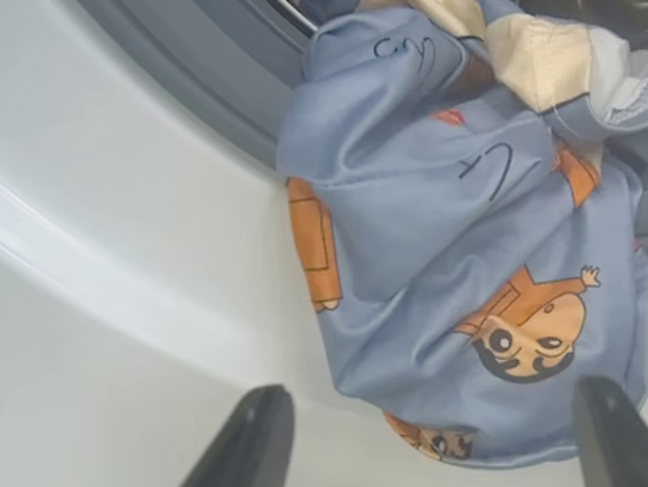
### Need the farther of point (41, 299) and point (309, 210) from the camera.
point (41, 299)

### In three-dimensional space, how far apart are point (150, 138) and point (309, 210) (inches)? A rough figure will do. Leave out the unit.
2

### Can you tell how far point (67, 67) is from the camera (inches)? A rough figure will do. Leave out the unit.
8

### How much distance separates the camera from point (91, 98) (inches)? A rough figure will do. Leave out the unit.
9

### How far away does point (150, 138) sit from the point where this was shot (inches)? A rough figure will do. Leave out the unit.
9

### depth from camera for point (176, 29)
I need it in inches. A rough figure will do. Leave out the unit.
8

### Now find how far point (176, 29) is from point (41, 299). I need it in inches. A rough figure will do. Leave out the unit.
4

